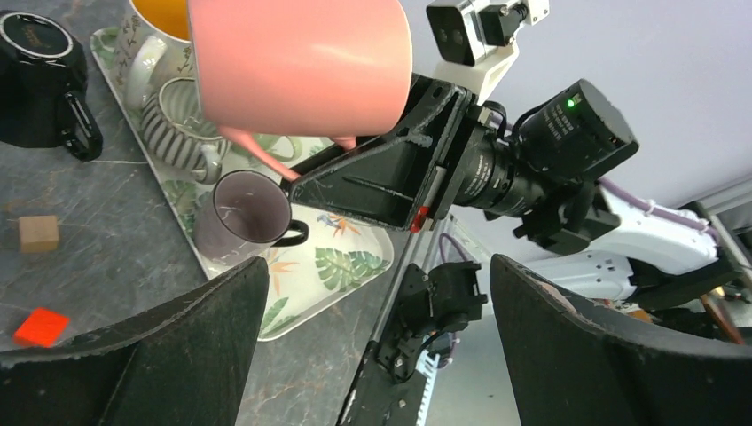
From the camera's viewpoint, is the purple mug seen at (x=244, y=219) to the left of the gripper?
Yep
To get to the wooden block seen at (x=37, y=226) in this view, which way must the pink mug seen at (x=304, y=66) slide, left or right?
Left
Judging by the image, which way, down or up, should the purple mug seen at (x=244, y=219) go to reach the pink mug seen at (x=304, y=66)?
Up
